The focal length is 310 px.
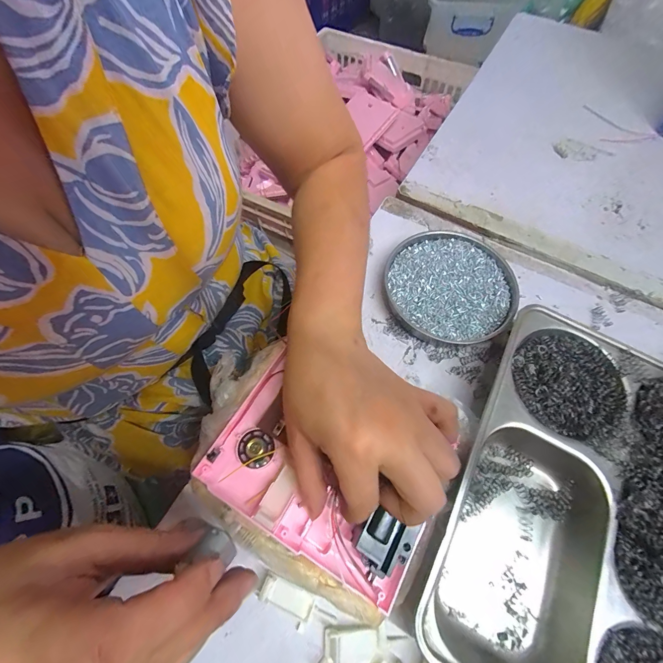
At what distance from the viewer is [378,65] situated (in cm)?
85.6

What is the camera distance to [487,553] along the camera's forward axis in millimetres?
244

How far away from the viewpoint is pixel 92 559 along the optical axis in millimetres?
146

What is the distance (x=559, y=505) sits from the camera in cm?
25.1

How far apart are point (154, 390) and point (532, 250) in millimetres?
448

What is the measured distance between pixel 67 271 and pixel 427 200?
373 mm

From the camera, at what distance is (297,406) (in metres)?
0.199

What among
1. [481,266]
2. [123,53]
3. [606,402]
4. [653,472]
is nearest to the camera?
[123,53]

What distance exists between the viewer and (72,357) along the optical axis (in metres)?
0.184

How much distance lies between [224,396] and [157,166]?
0.173 metres

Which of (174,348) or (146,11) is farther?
(174,348)

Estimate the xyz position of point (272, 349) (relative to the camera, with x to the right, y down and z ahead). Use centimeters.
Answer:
(-5.3, 1.6, 27.9)

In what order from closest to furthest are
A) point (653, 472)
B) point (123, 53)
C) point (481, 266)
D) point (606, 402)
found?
point (123, 53)
point (653, 472)
point (606, 402)
point (481, 266)

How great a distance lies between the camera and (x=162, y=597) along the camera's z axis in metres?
0.119

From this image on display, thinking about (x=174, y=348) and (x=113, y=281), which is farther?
(x=174, y=348)

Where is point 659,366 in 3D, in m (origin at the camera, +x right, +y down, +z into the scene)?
(0.287, 0.031, 0.274)

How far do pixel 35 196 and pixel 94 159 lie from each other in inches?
1.71

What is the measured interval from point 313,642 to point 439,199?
45.3cm

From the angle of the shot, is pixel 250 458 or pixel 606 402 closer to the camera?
pixel 250 458

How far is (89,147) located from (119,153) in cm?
1.4

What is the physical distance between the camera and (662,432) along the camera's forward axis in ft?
0.788

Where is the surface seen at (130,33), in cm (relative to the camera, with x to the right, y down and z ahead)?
(-9.6, -14.3, 14.9)

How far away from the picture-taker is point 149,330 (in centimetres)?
22.2
